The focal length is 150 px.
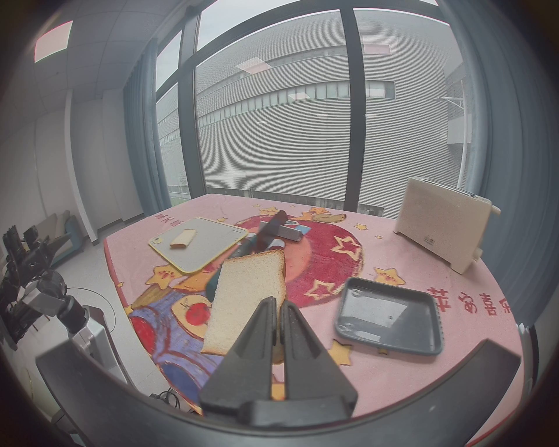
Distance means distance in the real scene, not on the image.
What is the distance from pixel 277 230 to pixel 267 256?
256 millimetres

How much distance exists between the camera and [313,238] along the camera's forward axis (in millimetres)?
372

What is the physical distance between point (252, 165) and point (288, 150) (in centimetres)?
32.8

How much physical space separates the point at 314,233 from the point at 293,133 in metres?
0.772

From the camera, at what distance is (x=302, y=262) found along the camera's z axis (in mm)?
293

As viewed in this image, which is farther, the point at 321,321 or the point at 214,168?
the point at 214,168

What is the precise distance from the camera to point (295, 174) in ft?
3.247

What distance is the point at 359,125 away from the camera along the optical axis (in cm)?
58.4

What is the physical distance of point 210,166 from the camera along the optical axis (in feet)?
4.504

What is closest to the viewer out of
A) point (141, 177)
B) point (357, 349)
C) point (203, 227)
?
point (357, 349)

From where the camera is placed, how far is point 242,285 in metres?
0.100

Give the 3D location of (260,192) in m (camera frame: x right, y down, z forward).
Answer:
(-0.149, -0.251, 1.202)

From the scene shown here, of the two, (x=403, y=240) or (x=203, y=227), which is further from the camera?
(x=203, y=227)

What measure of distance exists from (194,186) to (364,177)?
1.504 m

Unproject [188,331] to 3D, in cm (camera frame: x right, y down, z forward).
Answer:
(-12.3, 14.8, 16.2)

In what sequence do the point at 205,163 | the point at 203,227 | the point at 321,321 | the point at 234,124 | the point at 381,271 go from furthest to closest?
1. the point at 205,163
2. the point at 234,124
3. the point at 203,227
4. the point at 381,271
5. the point at 321,321

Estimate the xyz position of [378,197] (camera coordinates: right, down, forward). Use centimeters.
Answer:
(54.6, -14.5, 73.9)

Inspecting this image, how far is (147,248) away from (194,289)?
255 mm

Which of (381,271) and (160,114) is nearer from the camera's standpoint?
(381,271)

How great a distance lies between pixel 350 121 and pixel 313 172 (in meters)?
0.388

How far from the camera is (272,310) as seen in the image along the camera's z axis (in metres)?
0.077

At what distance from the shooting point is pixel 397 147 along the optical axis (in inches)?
23.18

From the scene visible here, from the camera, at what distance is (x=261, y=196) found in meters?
1.209
